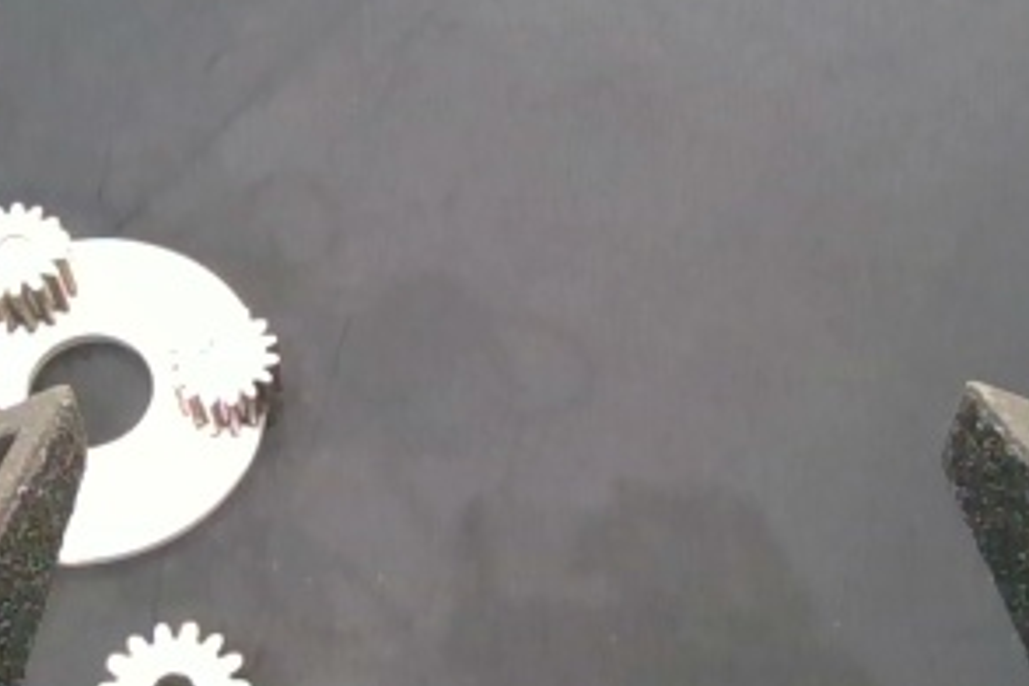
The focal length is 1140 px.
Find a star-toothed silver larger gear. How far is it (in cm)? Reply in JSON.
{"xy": [19, 274], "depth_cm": 42.5}
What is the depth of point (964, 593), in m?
0.438
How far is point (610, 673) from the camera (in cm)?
41.8
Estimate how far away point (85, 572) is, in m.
0.423
